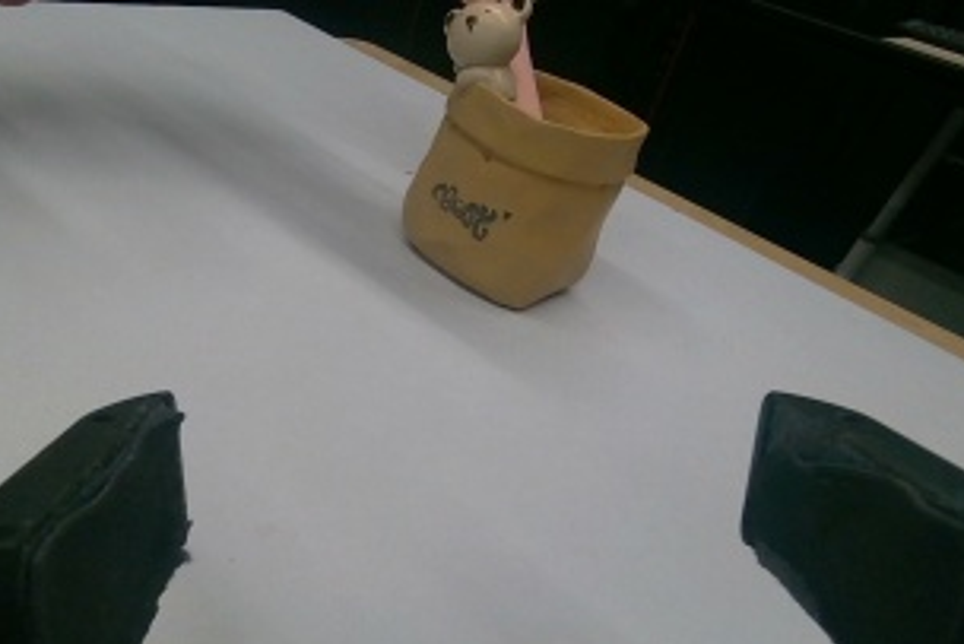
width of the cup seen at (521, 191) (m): 0.074
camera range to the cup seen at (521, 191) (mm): 259
